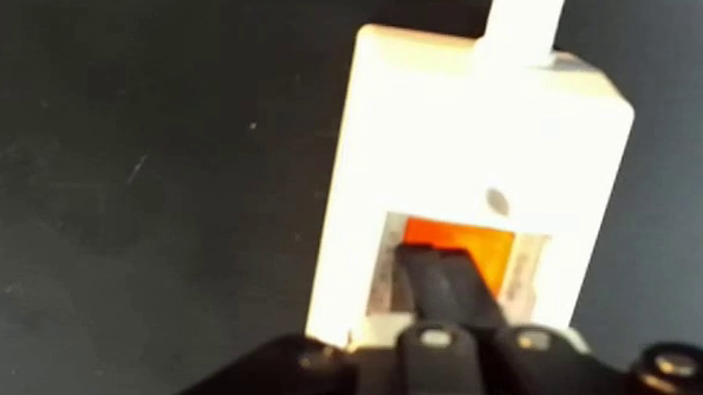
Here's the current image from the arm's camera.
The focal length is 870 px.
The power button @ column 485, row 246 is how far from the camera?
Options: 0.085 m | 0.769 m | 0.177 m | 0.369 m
0.177 m
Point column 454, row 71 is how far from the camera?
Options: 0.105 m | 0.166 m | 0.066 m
0.166 m
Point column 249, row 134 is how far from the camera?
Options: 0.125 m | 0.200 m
0.200 m
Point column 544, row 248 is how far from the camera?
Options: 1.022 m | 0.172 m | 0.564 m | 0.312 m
0.172 m
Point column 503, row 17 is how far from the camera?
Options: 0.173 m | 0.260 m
0.173 m
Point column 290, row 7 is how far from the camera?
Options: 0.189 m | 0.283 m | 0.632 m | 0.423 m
0.189 m
